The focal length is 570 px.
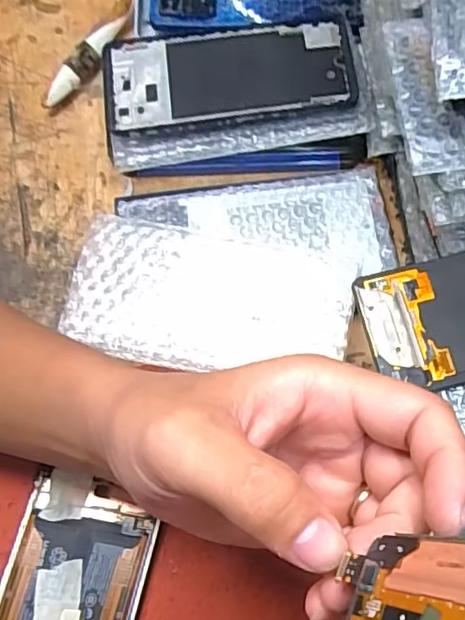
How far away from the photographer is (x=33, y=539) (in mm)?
308

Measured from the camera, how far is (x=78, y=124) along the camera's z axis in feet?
1.52

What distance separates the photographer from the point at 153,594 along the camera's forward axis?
11.50 inches

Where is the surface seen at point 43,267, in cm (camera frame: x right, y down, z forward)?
(-11.3, -1.6, 40.9)

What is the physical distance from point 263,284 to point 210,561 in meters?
0.17

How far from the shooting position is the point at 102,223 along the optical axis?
0.40 meters

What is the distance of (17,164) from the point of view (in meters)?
0.45

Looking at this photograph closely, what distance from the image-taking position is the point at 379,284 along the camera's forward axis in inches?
12.08

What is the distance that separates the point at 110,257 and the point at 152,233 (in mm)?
29

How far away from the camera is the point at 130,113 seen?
1.404ft

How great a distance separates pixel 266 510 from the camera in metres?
0.15

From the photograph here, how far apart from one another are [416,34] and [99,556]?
1.033 ft

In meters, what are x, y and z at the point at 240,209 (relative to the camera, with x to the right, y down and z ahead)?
(0.010, -0.055, 0.397)

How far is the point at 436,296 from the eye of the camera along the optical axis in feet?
0.98

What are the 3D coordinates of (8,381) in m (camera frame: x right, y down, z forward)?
(-0.091, 0.035, 0.261)
